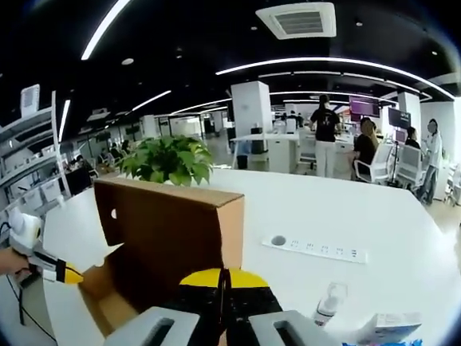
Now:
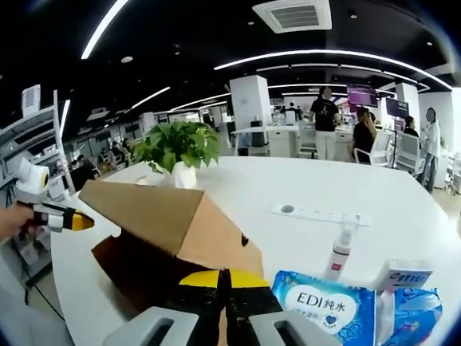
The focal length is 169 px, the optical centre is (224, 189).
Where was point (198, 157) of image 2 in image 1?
[189, 174]
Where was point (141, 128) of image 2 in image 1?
[142, 131]
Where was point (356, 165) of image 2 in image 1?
[355, 183]
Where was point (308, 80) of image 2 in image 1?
[310, 88]
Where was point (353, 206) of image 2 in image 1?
[350, 238]
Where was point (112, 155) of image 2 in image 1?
[111, 157]
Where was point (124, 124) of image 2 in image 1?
[124, 126]
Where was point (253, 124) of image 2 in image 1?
[253, 131]
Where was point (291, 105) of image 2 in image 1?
[292, 113]
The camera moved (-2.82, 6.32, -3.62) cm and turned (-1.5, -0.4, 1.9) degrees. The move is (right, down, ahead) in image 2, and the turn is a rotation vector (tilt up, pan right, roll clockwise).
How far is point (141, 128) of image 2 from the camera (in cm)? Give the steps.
Match in image 1: (142, 131)
Lens distortion: too large to triangulate
Depth by eye ≈ 552.8 cm
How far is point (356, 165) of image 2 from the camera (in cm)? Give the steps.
Match in image 1: (355, 183)
Lens distortion: too large to triangulate
Depth by eye ≈ 71.7 cm
